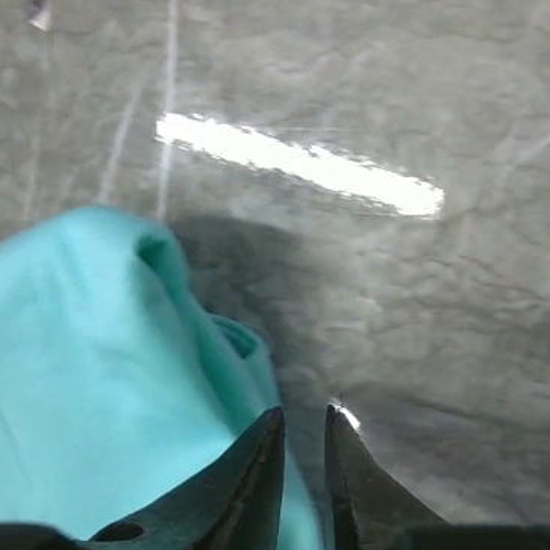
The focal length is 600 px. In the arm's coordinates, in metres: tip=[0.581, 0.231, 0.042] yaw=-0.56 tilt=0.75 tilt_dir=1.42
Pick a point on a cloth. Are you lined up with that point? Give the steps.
Cloth: at (11, 379)
Where the gripper would land if lowered vertically: (331, 402)
Offset right in the image ≈ -0.086 m
Offset up in the image ≈ 0.007 m
Image right, in the arm's axes = (cos(yaw), sin(yaw)) = (cos(-0.56), sin(-0.56)) = (0.847, -0.531)
Image up, in the arm's axes = (-sin(yaw), cos(yaw)) = (0.531, 0.847)
Move = offset right × image right + offset up × image up = -0.086 × (0.847, -0.531) + 0.007 × (0.531, 0.847) = (-0.069, 0.052) m
Target = tip + move = (0.581, 0.231) + (-0.069, 0.052) = (0.512, 0.283) m
Length of the move = √((-0.069)² + 0.052²) = 0.086 m
Lined up (within 0.02 m)? 0.086 ≥ 0.02, so no
